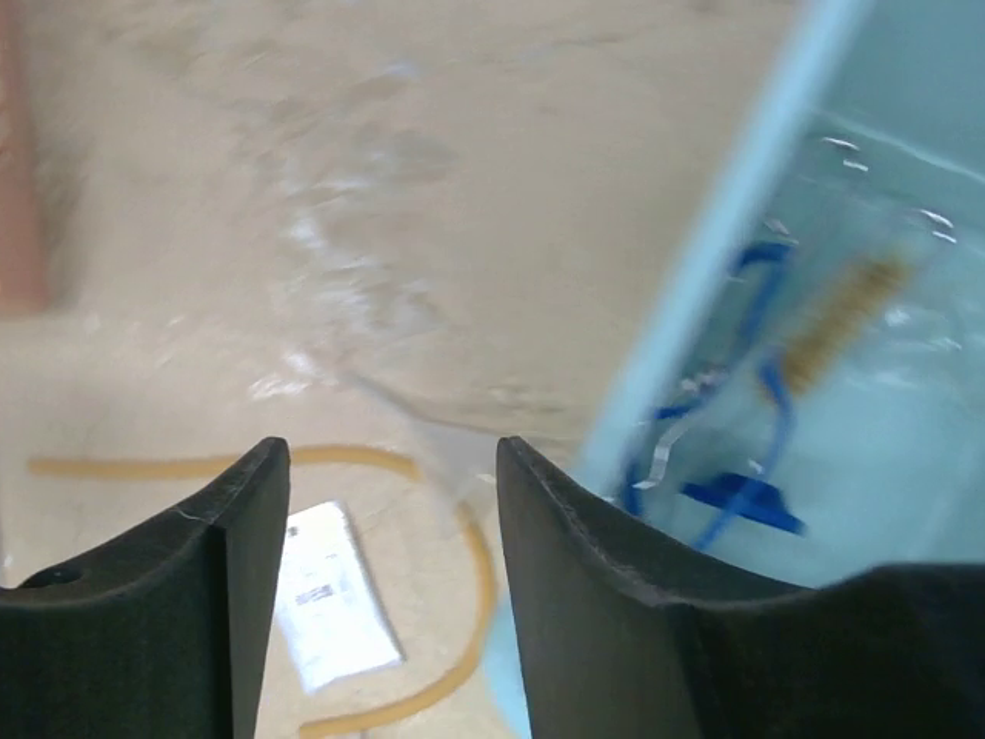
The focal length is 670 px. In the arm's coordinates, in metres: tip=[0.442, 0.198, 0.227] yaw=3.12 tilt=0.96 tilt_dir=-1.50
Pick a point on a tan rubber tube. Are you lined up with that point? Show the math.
Tan rubber tube: pixel (130, 470)
Spot straight below the gripper: (449, 429)
Offset right in the image: about -0.184 m
Offset up in the image: about -0.024 m
Image right, in the arm's axes = (cos(yaw), sin(yaw)) = (cos(3.12), sin(3.12)) = (-1.000, 0.022)
Image up, in the arm's axes = (-sin(yaw), cos(yaw)) = (-0.022, -1.000)
Move = offset right * image right + offset up * image up = -0.184 * (-1.000, 0.022) + (-0.024) * (-0.022, -1.000) = (0.185, 0.020) m
Goal = tip + move = (0.442, 0.198) + (0.185, 0.020) = (0.627, 0.218) m
Length of the move = sqrt(0.185^2 + 0.020^2) = 0.186 m
Lined up (within 0.02 m)? 0.186 >= 0.02, so no
